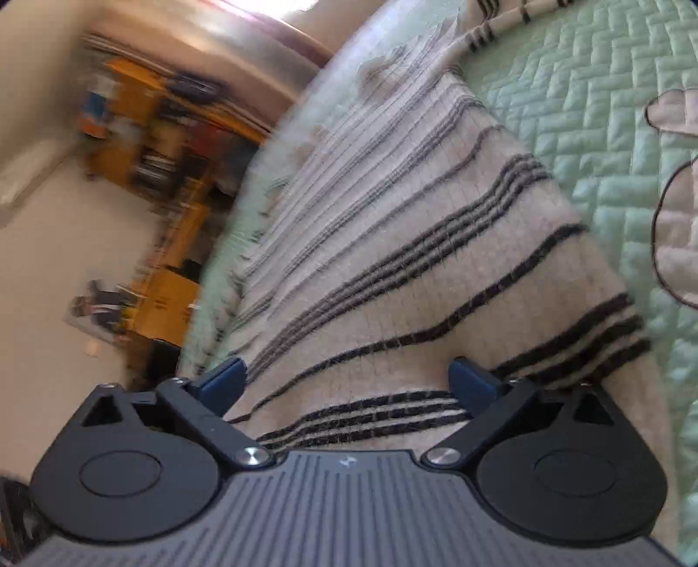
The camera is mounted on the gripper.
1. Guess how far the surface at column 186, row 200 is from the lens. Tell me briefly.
Somewhere near 2.11 m.
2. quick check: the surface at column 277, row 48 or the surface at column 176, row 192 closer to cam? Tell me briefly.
That's the surface at column 277, row 48.
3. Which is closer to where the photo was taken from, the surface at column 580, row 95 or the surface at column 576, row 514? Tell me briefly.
I'd say the surface at column 576, row 514.
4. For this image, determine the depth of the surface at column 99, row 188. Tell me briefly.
About 1.96 m.
